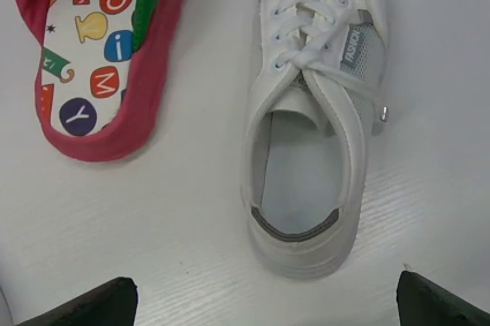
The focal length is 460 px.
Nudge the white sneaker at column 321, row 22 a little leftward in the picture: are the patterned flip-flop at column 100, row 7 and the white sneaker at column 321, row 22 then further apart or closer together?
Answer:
Closer together.
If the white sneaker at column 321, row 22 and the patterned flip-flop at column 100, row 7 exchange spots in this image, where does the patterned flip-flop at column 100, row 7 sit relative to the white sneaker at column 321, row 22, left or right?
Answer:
Right.
